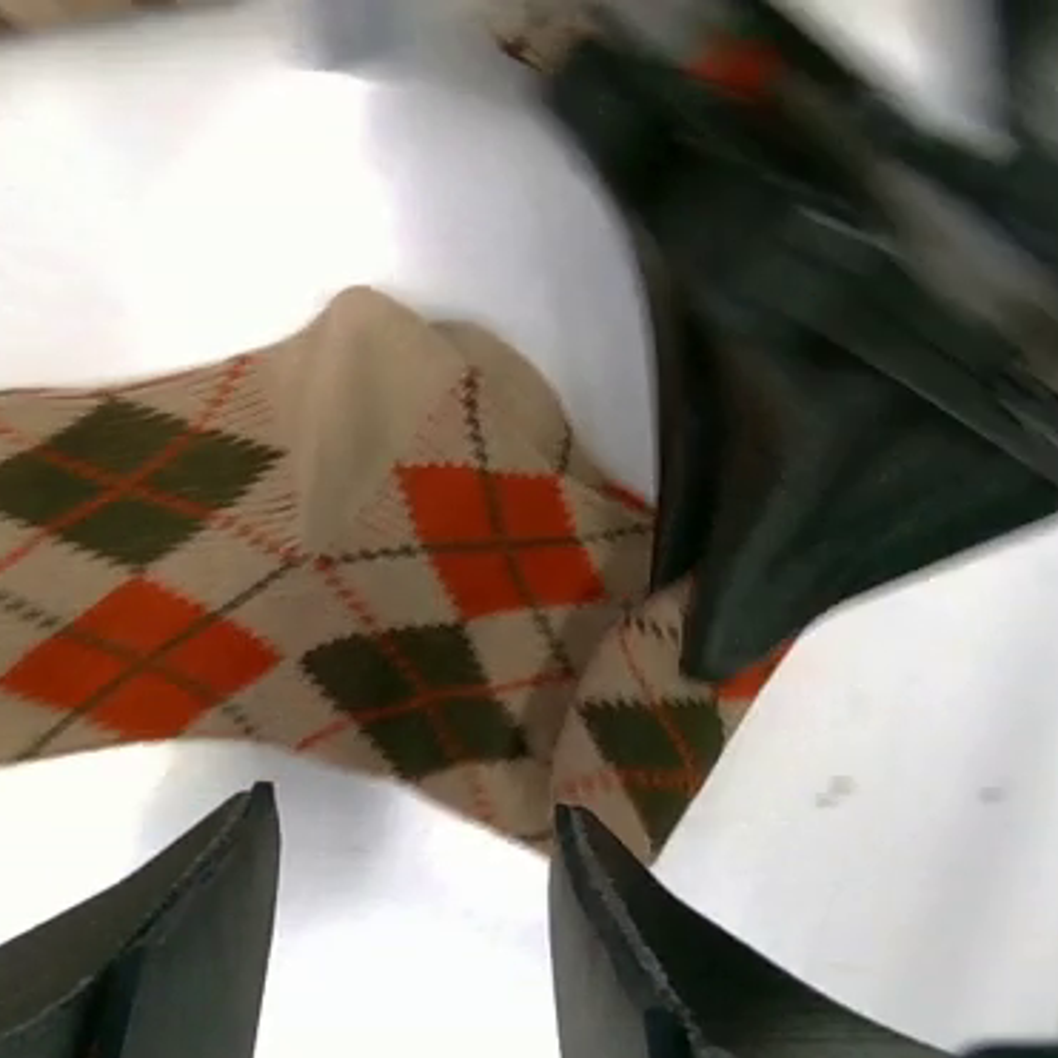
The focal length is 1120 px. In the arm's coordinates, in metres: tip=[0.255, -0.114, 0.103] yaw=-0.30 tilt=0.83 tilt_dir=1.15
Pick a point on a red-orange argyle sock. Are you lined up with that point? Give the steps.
Red-orange argyle sock: pixel (121, 586)
Where the gripper would land if lowered straight down: (379, 749)
Error right in the picture ≈ -0.052 m
Error up in the picture ≈ 0.034 m
Picture right, in the arm's axes = (cos(yaw), sin(yaw)) = (cos(-0.30), sin(-0.30)) = (0.955, -0.296)
Picture up, in the arm's axes = (-sin(yaw), cos(yaw)) = (0.296, 0.955)
Move = error right * picture right + error up * picture up = -0.052 * (0.955, -0.296) + 0.034 * (0.296, 0.955) = (-0.040, 0.048) m
Goal = tip + move = (0.255, -0.114) + (-0.040, 0.048) = (0.215, -0.066) m
Distance to move = sqrt((-0.040)^2 + 0.048^2) = 0.062 m
Lined up (within 0.02 m)? 0.062 >= 0.02, so no
